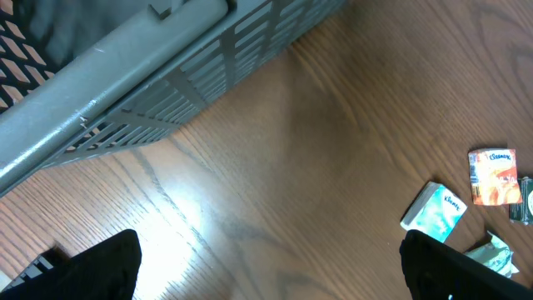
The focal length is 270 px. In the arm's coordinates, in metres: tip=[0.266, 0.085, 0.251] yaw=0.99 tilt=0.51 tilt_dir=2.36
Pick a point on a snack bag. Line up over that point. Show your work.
Snack bag: pixel (493, 162)
Going straight down, the gripper lands at: (245, 184)
Gap right in the picture ≈ 0.325 m
Gap up in the picture ≈ 0.033 m
Picture right, in the arm's axes = (cos(yaw), sin(yaw)) = (cos(0.99), sin(0.99)) = (0.549, 0.836)
Picture up, in the arm's axes = (-sin(yaw), cos(yaw)) = (-0.836, 0.549)
Move = gap right · picture right + gap up · picture up = 0.325 · (0.549, 0.836) + 0.033 · (-0.836, 0.549) = (0.151, 0.290) m
Target = tip + move = (0.266, 0.085) + (0.151, 0.290) = (0.417, 0.375) m
Length of the move = √(0.151² + 0.290²) = 0.327 m
Lined up before moving (within 0.02 m)? 0.327 ≥ 0.02, so no
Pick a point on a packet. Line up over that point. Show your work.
Packet: pixel (493, 254)
Going straight down, the gripper lands at: (245, 184)
Gap right in the picture ≈ 0.329 m
Gap up in the picture ≈ -0.090 m
Picture right, in the arm's axes = (cos(yaw), sin(yaw)) = (cos(0.99), sin(0.99)) = (0.549, 0.836)
Picture up, in the arm's axes = (-sin(yaw), cos(yaw)) = (-0.836, 0.549)
Move = gap right · picture right + gap up · picture up = 0.329 · (0.549, 0.836) + (-0.090) · (-0.836, 0.549) = (0.256, 0.226) m
Target = tip + move = (0.266, 0.085) + (0.256, 0.226) = (0.522, 0.311) m
Length of the move = √(0.256² + 0.226²) = 0.341 m
Lined up before moving (within 0.02 m)? 0.341 ≥ 0.02, so no
